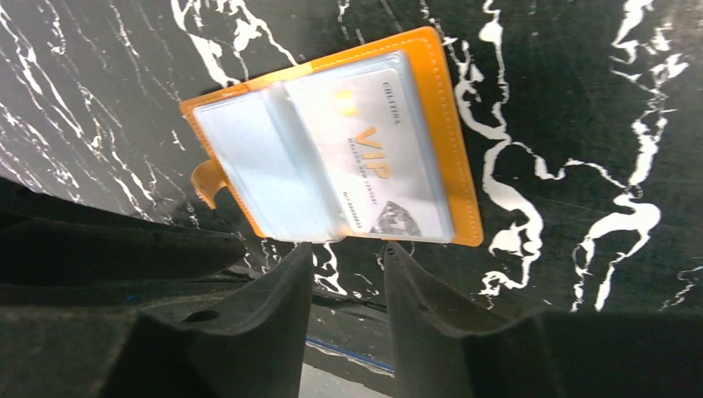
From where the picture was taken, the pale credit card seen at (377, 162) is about 167 mm away.
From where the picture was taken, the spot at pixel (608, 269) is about 158 mm away.
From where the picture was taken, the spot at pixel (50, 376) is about 30 mm away.
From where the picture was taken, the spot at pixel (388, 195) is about 177 mm away.
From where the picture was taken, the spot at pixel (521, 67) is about 125 mm away.
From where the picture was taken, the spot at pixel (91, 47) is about 231 mm away.
